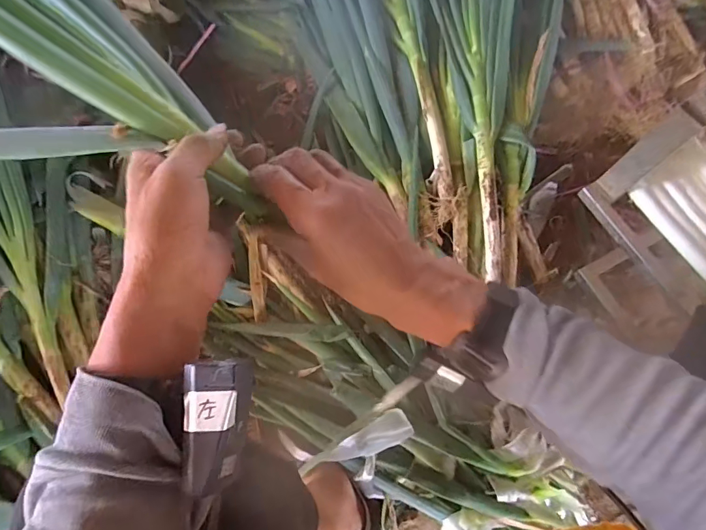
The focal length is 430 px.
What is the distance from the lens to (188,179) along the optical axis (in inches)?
10.53

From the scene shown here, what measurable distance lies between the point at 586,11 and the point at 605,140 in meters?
0.285

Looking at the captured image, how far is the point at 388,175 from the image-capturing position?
86.0cm

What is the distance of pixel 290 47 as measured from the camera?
3.174 feet

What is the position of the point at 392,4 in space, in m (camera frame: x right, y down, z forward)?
(0.079, -0.522, 0.861)

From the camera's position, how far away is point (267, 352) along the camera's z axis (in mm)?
775

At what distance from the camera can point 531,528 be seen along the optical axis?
1.929 ft

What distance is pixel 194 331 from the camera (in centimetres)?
26.3

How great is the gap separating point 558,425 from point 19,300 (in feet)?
2.452

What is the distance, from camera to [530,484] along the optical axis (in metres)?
0.608

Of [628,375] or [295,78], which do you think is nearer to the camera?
[628,375]

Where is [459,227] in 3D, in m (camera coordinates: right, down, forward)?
(0.202, -0.071, 0.816)

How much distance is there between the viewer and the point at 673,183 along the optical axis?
2.249 feet

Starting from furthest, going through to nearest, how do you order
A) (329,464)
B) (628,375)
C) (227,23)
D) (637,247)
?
1. (227,23)
2. (637,247)
3. (329,464)
4. (628,375)

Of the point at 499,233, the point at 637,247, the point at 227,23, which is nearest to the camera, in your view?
the point at 637,247

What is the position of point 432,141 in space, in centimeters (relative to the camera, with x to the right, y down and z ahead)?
(15.3, -23.8, 82.8)

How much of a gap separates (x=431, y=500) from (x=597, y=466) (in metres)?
0.416

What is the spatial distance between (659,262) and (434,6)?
2.019ft

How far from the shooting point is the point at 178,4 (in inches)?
38.37

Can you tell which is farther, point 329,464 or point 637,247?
point 637,247

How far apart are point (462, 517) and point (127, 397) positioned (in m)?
0.546

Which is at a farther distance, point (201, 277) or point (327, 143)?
point (327, 143)

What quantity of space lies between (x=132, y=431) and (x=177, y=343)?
5.3 centimetres
